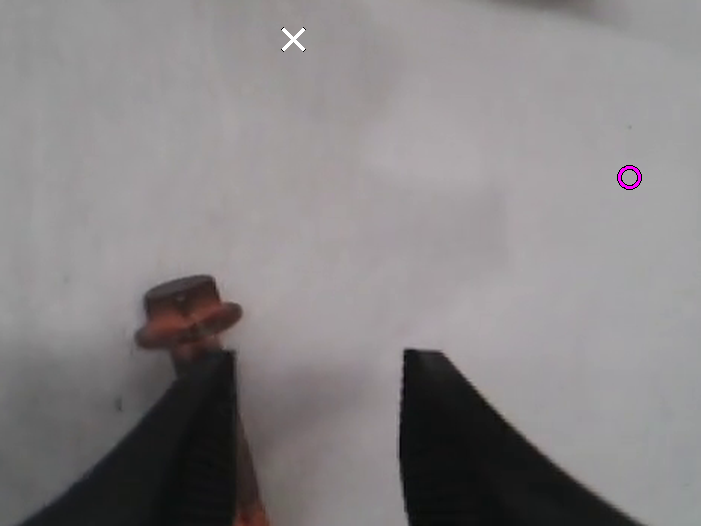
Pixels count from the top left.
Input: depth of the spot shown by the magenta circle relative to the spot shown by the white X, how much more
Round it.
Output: Roughly 2 inches
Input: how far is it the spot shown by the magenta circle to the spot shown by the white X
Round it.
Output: Roughly 4 inches
